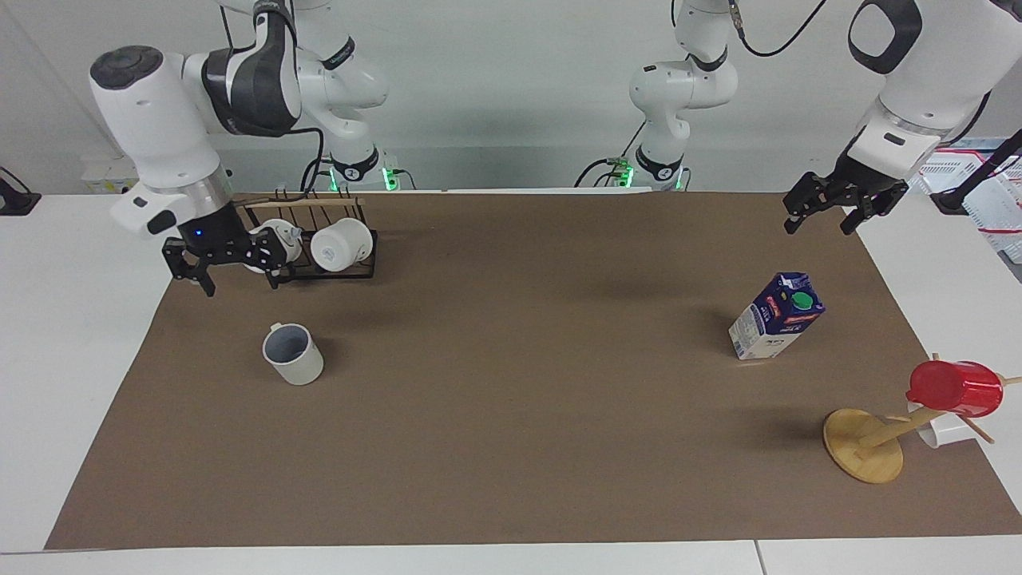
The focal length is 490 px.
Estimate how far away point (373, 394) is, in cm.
92.3
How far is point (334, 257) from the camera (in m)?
0.96
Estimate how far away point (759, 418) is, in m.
0.91
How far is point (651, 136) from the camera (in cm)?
125.7
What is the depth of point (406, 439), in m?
0.88
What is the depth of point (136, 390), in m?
0.92
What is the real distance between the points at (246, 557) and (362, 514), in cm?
18.0
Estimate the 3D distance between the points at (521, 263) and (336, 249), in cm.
39.9
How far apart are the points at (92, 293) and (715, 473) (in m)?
1.29
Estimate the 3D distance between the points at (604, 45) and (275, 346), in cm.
134.6
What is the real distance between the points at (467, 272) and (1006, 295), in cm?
121.5
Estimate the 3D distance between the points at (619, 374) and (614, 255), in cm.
30.4
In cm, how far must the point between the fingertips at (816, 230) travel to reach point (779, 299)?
16.2
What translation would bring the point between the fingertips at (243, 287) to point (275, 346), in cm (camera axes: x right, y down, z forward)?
-2.6, 10.8, 15.4
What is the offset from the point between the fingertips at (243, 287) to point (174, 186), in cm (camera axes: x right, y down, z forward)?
1.9, -11.8, -18.3
